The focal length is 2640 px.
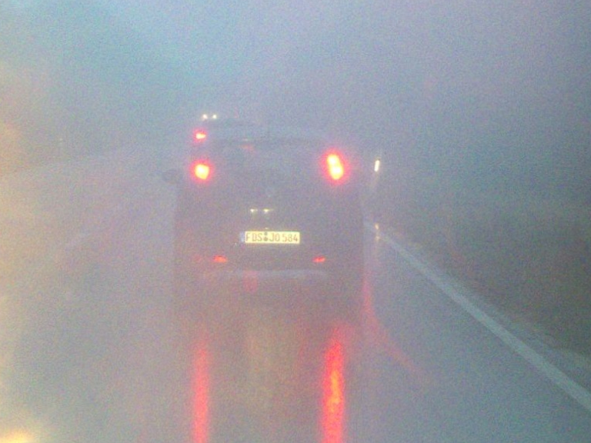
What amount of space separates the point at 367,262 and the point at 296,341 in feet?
2.90

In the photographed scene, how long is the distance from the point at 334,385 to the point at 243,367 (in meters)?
0.78

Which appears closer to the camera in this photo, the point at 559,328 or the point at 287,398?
the point at 559,328

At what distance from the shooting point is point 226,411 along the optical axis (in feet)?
72.4

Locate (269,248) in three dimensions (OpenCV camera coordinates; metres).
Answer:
(-0.22, 0.22, 22.04)

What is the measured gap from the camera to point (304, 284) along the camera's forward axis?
2201 centimetres

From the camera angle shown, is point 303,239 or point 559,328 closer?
point 559,328

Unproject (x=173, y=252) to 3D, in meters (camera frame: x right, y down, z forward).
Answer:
(-1.03, 0.26, 22.22)

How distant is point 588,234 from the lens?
3096 centimetres

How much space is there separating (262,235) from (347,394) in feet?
4.91

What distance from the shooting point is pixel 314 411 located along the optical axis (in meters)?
22.0

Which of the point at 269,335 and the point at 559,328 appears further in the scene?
the point at 269,335

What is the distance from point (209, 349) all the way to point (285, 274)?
2.92 ft

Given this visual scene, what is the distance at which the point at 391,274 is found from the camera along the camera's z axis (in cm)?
2190

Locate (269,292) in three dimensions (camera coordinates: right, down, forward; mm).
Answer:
(-214, 590, 22061)

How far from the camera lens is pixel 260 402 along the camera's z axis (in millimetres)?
22034

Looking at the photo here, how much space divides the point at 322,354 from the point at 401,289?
85 cm

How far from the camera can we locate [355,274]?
22.1 m

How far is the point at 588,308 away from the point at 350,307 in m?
2.34

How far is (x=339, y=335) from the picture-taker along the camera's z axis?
22.1 meters

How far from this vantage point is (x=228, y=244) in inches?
868
